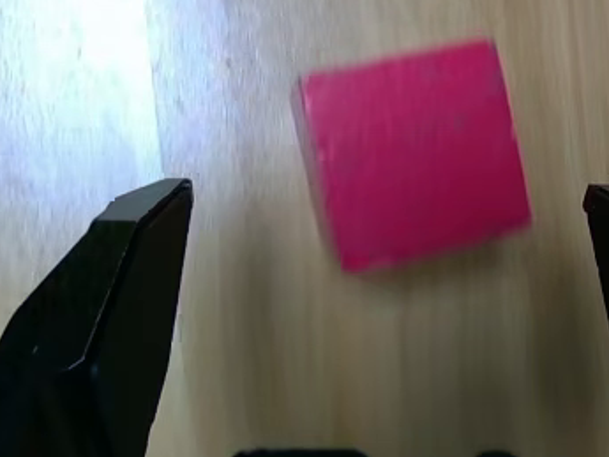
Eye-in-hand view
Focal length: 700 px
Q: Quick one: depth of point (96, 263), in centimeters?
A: approximately 9.6 centimeters
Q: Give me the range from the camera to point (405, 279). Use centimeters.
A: approximately 17.3 centimeters
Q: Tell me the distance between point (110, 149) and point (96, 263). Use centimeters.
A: approximately 7.7 centimeters
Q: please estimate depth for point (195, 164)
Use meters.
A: approximately 0.169 meters
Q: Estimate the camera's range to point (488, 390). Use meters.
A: approximately 0.177 meters
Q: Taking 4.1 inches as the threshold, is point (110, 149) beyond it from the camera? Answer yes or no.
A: yes
